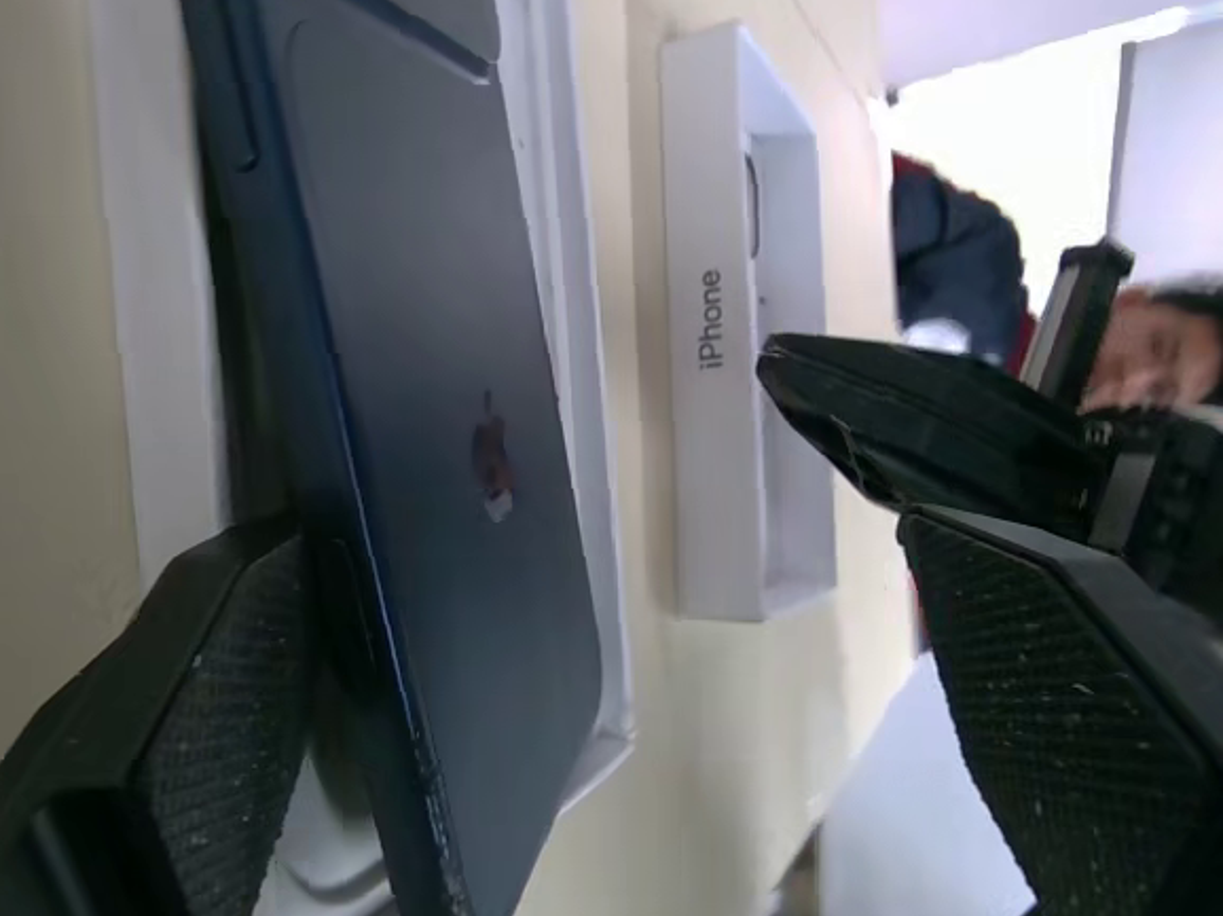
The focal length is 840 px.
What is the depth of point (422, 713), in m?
0.085
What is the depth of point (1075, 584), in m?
0.069
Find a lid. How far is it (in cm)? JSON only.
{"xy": [726, 328], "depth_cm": 25.4}
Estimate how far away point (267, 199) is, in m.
0.081
